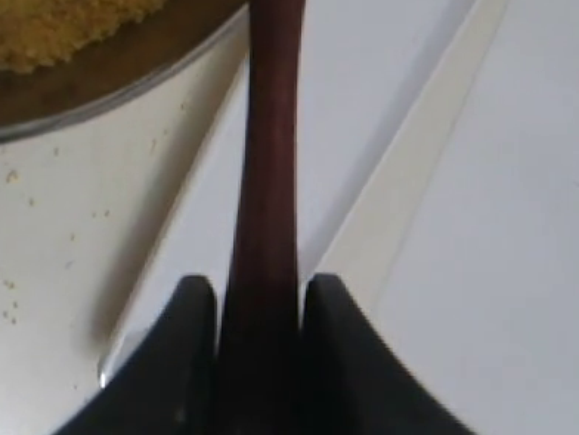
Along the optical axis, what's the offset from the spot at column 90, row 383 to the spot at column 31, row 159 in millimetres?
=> -132 mm.
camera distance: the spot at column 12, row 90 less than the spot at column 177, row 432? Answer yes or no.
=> No.
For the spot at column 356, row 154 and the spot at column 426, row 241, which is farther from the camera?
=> The spot at column 426, row 241.
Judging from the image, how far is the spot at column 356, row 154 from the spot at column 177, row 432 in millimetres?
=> 367 mm.
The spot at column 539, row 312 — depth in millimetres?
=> 607 mm.
